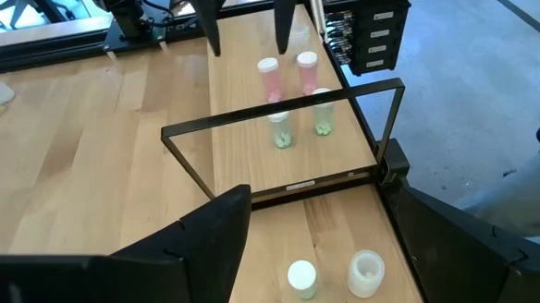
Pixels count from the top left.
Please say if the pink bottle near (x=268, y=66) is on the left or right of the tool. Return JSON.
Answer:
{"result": "left"}
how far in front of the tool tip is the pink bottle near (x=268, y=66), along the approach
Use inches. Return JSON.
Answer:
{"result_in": 12.2}
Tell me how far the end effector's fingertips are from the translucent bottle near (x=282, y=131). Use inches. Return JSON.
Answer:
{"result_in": 11.7}
